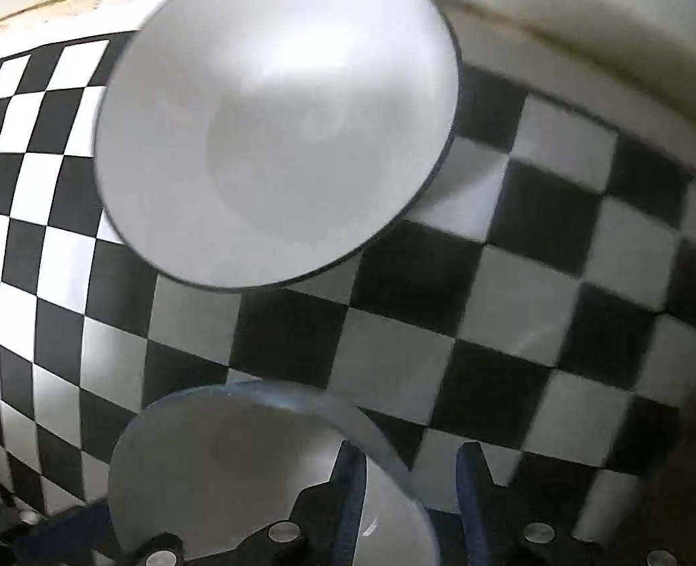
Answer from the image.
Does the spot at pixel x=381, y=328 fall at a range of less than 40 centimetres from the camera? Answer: yes
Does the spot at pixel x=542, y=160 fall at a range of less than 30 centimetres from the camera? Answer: yes
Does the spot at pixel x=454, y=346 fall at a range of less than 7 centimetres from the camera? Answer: no
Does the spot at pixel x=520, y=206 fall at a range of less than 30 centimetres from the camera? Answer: yes
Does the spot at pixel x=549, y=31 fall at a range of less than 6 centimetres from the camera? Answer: no
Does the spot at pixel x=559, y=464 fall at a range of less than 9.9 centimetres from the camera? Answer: no
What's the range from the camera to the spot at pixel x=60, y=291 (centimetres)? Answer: 18.0 centimetres
